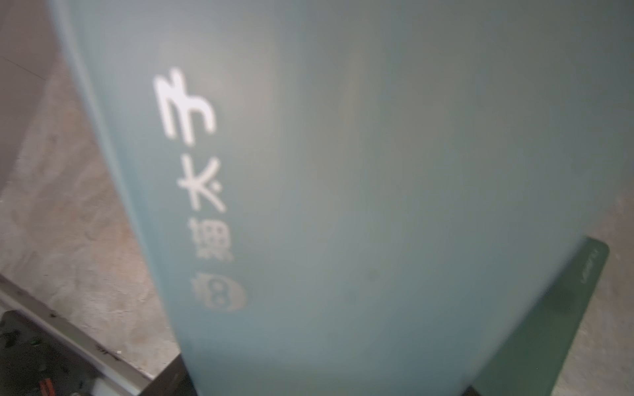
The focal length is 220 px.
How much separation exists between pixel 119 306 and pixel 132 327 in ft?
0.126

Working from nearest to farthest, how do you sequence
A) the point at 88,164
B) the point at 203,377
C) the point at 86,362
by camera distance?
the point at 203,377, the point at 86,362, the point at 88,164

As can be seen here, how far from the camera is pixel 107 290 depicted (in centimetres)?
33.0

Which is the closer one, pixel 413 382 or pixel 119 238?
pixel 413 382

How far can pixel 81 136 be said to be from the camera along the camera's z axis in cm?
38.8

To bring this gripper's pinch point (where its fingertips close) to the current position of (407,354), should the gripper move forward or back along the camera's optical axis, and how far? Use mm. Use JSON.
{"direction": "back", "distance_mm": 21}

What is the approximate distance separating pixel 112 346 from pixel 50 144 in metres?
0.364

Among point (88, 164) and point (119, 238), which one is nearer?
point (119, 238)

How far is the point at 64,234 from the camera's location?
36.7 centimetres

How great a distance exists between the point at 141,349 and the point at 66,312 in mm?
155

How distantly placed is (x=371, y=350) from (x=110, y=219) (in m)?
0.428

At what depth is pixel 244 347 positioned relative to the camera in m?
0.071

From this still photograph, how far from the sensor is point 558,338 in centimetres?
19.1

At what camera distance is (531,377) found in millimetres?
192

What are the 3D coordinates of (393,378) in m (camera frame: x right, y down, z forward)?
(0.029, 0.053, 0.075)

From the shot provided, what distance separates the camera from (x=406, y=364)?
0.245 ft

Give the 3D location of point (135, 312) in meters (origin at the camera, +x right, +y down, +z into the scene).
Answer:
(-0.244, 0.135, 0.314)

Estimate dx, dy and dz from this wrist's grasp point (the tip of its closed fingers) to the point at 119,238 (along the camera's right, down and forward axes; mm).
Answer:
(-287, -11, 243)

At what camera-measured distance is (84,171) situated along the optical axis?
375mm

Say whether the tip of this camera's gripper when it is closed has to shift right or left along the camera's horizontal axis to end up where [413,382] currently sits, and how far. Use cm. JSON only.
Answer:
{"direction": "right", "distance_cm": 3.6}

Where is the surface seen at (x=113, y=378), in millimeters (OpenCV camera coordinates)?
(-266, 215, 303)

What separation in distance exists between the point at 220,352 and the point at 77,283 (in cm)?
43.8

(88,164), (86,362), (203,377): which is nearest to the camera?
(203,377)

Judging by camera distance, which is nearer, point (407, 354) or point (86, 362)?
point (407, 354)

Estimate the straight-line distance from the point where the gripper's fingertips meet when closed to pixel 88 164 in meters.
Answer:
0.480

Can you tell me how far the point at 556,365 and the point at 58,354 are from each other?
23.37 inches

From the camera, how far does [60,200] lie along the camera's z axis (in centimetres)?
38.0
